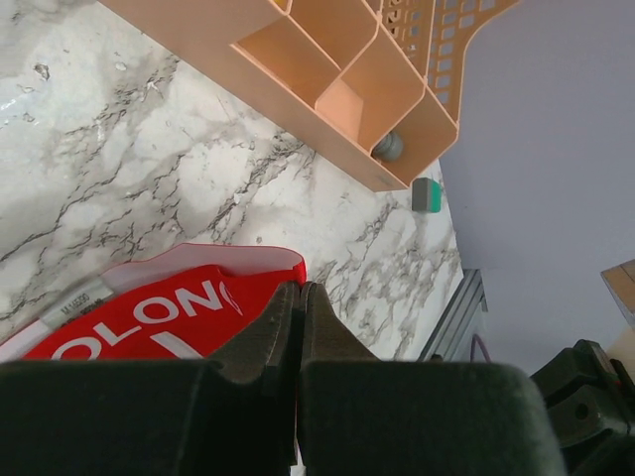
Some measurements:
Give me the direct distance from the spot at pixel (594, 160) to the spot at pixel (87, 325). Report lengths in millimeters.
592 mm
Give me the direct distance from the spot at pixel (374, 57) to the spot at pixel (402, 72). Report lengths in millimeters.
28 mm
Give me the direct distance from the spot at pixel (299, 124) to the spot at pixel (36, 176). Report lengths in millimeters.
185 mm
